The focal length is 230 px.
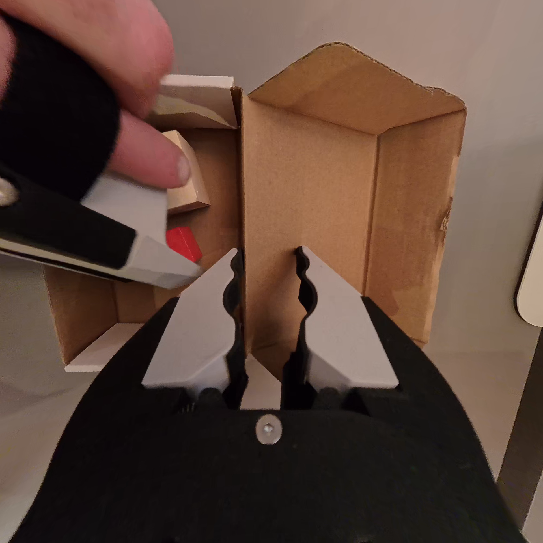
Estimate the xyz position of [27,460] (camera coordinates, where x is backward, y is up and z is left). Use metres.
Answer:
(-0.214, -0.177, 0.229)

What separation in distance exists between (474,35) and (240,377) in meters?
0.30

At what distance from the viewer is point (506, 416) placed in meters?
0.23

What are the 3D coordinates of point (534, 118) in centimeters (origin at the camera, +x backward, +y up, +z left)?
(-16.8, 11.2, -19.4)

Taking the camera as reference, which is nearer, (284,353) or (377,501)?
(377,501)

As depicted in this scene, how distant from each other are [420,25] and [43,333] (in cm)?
36.2

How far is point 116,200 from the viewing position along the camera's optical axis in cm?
8.2

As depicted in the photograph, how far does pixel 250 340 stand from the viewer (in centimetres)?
14.5

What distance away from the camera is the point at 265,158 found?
4.95 inches

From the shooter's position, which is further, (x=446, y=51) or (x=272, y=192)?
(x=446, y=51)

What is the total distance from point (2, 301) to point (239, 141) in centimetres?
22.4

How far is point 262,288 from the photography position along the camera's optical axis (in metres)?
0.14

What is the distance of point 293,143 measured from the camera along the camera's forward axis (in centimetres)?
13.3

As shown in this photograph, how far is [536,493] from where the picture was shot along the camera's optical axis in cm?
24.8

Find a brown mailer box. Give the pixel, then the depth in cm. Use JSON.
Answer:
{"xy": [79, 317], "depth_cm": 14.5}

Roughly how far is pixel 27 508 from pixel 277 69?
0.45 meters

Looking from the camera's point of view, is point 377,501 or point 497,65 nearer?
point 377,501

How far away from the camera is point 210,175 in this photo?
0.16 meters
